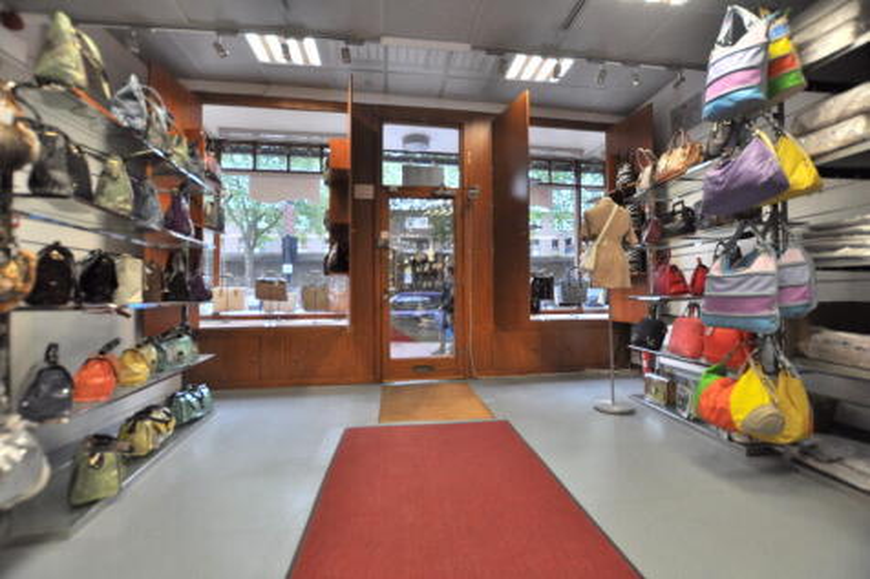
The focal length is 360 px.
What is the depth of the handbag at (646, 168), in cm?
315.9
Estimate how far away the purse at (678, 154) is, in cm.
263.2
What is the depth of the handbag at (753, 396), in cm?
197.6
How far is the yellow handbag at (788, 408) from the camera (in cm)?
205.8
